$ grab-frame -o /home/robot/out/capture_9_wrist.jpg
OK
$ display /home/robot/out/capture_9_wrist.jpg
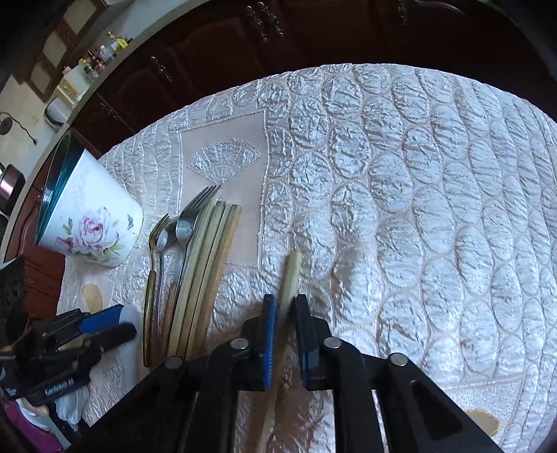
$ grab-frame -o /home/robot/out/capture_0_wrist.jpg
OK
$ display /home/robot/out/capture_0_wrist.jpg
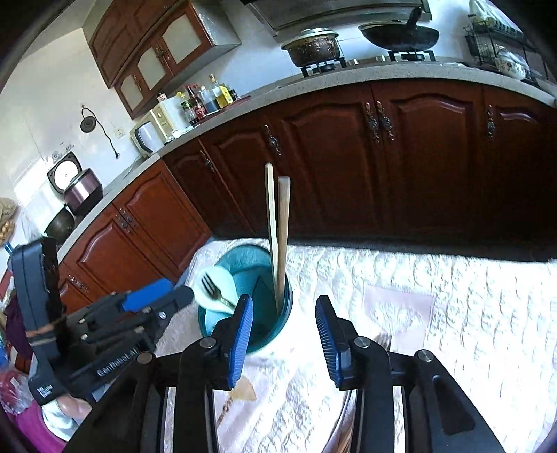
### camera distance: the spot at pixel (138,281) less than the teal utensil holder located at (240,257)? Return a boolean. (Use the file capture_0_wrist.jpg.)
False

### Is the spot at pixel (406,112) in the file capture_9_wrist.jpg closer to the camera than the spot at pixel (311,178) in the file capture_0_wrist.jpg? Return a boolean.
True

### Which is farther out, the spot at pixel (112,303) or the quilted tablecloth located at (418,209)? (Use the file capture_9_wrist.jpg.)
The spot at pixel (112,303)

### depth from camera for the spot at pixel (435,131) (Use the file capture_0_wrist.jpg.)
0.490 meters

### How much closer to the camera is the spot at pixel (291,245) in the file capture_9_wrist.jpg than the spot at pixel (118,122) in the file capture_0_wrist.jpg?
1.016 meters

